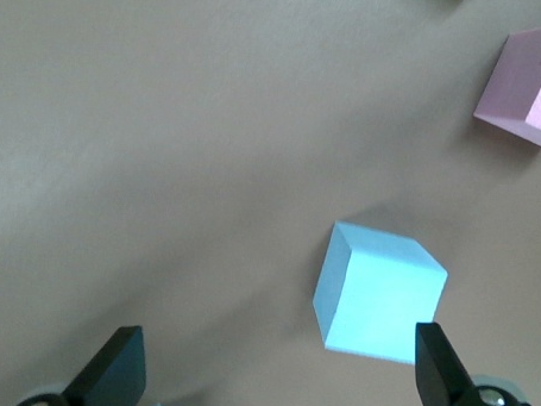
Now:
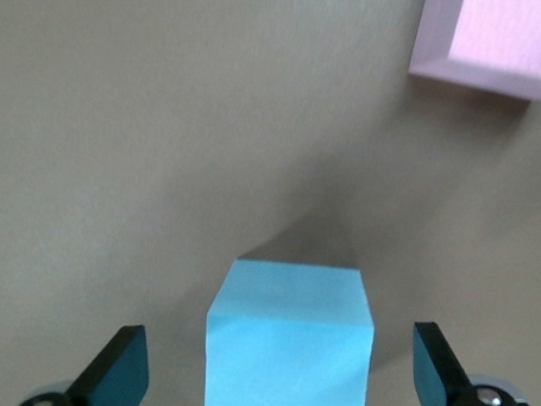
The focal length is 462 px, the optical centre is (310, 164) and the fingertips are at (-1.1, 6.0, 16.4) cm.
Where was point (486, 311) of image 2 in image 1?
[488, 279]
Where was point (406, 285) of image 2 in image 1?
[442, 254]
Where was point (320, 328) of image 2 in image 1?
[412, 268]
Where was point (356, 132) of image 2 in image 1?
[433, 148]
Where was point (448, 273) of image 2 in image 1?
[470, 250]
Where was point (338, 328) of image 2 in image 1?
[424, 270]
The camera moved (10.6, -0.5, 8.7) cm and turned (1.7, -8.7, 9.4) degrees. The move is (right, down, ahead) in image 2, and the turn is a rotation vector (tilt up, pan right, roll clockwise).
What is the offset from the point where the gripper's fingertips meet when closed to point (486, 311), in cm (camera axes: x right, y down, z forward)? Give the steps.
Same point in image 1: (488, 279)
Lens distortion: small
Without the rotation = (488, 279) rotated by (-1.7, 8.7, -9.4) degrees = (595, 264)
Parallax in x = 595 - 486 = 109 px
Pixels from centre = 595 - 310 = 285 px
Depth = (focal length × move right - pixels from centre × move ahead) / parallax = (462 × 10.6 - 285 × 8.7) / 109 = (4897.2 - 2479.5) / 109 = 2417.7 / 109 = 22.2 cm
Right of the camera = (x - centre x) × depth / focal length = (486 - 310) × 22.2 / 462 = 8.5 cm
Down from the camera = (y - centre y) × depth / focal length = (311 - 164) × 22.2 / 462 = 7.1 cm
Offset = (right, down, depth) - fingertips = (8.5, 7.1, 22.2) - (-1.1, 6.0, 16.4) = (9.6, 1.1, 5.8) cm
Between the fingers? no
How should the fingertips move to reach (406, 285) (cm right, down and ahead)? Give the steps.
Same point in image 1: (442, 254)
Lens distortion: small
Without the rotation = (442, 254) rotated by (-1.7, 8.7, -9.4) degrees = (538, 244)
Parallax in x = 538 - 406 = 132 px
Pixels from centre = 538 - 310 = 228 px
Depth = (focal length × move right - pixels from centre × move ahead) / parallax = (462 × 10.6 - 228 × 8.7) / 132 = (4897.2 - 1983.6) / 132 = 2913.6 / 132 = 22.1 cm
Right of the camera = (x - centre x) × depth / focal length = (406 - 310) × 22.1 / 462 = 4.6 cm
Down from the camera = (y - centre y) × depth / focal length = (285 - 164) × 22.1 / 462 = 5.8 cm
Offset = (right, down, depth) - fingertips = (4.6, 5.8, 22.1) - (-1.1, 6.0, 16.4) = (5.7, -0.2, 5.7) cm
Between the fingers? no
